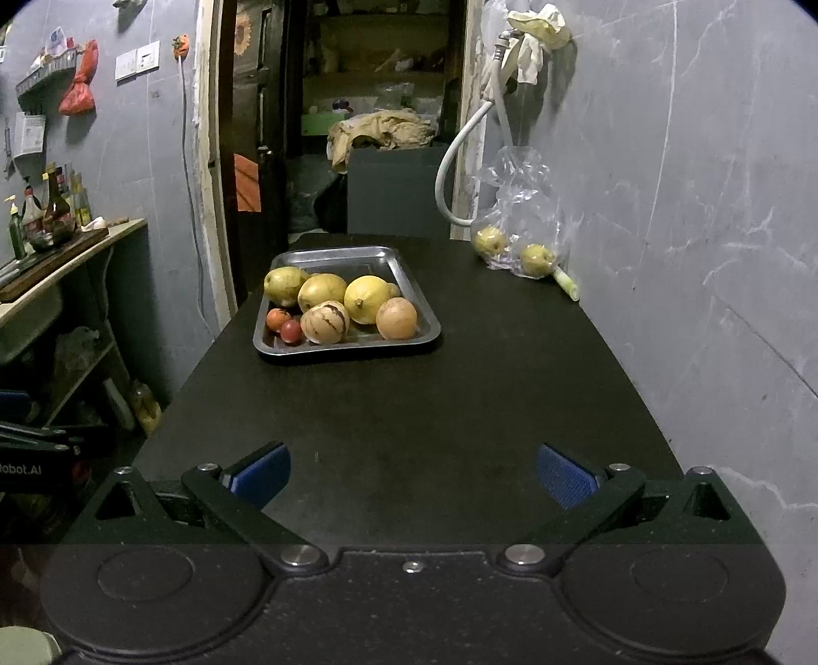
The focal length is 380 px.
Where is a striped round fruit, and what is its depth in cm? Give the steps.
Pixel: (323, 321)
Edges: (305, 335), (348, 313)
Apparent span = √((348 − 305)² + (335 − 313)²) = 48 px
True span ≈ 5.0 cm
Depth = focal length × true span / apparent span = 380 × 5.0 / 48 = 39.6 cm
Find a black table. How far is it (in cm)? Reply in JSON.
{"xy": [435, 409], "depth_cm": 33.5}
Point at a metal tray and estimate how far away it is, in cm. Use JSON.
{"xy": [353, 255], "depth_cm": 61.5}
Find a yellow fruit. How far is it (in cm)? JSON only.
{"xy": [367, 298], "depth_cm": 40.7}
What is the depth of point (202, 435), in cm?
28.4
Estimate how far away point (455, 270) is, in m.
0.603
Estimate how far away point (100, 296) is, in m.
0.897
